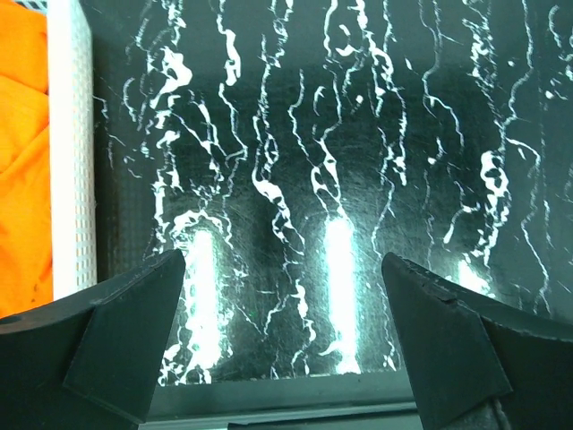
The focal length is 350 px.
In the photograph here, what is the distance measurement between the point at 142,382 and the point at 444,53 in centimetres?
36.7

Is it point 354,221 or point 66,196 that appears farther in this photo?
point 354,221

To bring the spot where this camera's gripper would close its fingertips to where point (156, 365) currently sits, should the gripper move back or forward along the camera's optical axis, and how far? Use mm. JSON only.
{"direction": "back", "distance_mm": 28}

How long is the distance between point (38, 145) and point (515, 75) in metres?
0.434

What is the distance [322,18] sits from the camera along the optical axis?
1.083ft

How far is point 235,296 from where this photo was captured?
0.320 m

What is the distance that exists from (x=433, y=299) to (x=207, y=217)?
25.0 centimetres

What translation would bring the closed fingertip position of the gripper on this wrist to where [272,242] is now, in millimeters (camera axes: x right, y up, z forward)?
(-12, -3, 174)

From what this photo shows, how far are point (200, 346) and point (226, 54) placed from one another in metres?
0.271

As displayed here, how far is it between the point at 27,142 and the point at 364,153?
0.936 feet

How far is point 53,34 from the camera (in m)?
0.215

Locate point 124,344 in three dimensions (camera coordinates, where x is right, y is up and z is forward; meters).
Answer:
(-0.046, -0.035, 0.097)

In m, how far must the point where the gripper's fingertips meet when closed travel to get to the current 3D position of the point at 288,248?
0.175

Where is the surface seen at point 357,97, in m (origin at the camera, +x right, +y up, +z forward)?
(0.066, 0.115, 0.330)

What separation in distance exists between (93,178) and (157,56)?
0.414 ft

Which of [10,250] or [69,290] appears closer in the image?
[69,290]

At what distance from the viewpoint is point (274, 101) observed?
32.6cm

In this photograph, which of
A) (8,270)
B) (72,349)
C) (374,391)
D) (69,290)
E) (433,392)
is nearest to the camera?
(72,349)

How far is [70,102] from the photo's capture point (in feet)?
0.712

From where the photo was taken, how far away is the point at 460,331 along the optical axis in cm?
8.6

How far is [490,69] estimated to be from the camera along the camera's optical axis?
0.336 metres

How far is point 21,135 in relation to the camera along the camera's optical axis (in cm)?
27.4

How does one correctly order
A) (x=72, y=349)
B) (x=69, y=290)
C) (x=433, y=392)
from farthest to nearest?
(x=69, y=290) > (x=433, y=392) > (x=72, y=349)

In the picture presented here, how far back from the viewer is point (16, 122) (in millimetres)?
273

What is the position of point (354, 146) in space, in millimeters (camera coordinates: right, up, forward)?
(63, 68, 329)

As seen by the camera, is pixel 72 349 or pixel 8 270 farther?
pixel 8 270

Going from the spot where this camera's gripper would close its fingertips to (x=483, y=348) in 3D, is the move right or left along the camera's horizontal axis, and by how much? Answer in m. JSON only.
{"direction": "right", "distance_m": 0.045}
